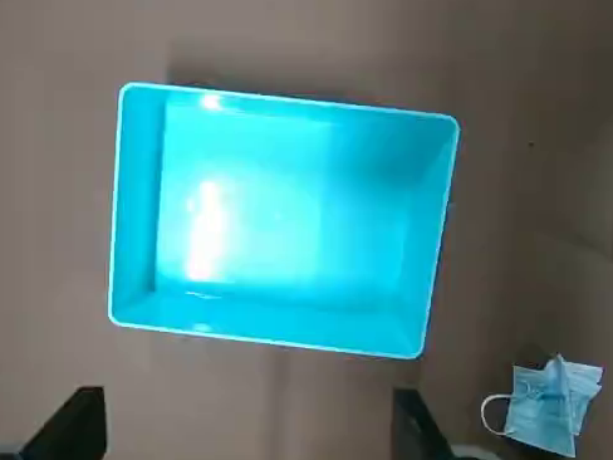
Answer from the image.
Taken left-right from the claw, the blue box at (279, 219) is located 0.4 centimeters to the right.
Along where the gripper points, the separation between its tips and the blue box is 42.3 centimeters.
